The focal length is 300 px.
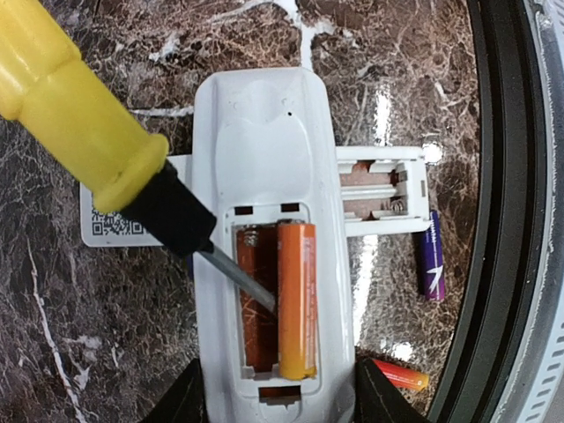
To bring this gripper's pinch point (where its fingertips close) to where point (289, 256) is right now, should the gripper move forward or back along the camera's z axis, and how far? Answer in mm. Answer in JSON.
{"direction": "back", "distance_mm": 17}

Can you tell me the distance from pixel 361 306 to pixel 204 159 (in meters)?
0.10

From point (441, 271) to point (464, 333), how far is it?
47 millimetres

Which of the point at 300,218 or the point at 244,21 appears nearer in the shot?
the point at 300,218

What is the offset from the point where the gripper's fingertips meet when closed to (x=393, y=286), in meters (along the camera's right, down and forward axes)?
(0.054, -0.019, 0.041)

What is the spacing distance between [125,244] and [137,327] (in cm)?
5.0

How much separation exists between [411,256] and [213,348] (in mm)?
100

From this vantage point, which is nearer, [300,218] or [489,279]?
[300,218]

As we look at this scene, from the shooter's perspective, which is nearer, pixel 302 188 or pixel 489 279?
pixel 302 188

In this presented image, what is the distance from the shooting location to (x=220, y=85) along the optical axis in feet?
0.30

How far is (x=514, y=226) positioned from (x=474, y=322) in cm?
5.7

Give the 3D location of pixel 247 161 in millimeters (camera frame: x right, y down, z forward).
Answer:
(-8, -14, 85)

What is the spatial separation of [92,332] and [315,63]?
18.0 centimetres

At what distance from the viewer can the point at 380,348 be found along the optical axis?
133 mm

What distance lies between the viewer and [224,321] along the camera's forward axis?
0.08 meters

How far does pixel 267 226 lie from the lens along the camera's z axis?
0.09 meters

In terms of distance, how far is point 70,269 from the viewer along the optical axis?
0.13m

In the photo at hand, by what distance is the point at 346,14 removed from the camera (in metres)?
0.13

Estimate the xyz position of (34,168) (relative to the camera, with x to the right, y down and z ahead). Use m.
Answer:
(-0.136, -0.025, 0.133)

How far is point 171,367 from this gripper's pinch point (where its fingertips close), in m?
0.07

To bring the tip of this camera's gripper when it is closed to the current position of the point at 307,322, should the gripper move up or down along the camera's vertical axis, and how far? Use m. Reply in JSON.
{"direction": "up", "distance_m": 0.026}

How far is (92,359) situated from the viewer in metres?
0.13

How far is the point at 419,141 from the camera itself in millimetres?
133

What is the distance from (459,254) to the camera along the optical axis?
133 millimetres

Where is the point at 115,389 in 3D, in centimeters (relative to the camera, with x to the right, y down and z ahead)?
(-8.9, 10.0, 13.4)
